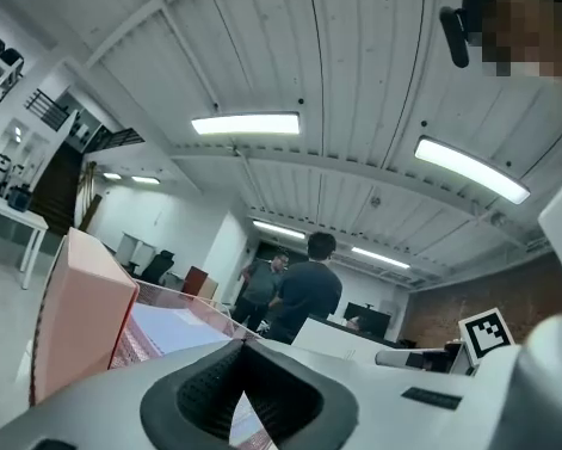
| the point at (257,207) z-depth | 4.3 m. |
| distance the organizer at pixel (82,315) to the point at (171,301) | 0.3 m. |
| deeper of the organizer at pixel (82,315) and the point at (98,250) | The point at (98,250). |
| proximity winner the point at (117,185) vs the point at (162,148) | The point at (162,148). |
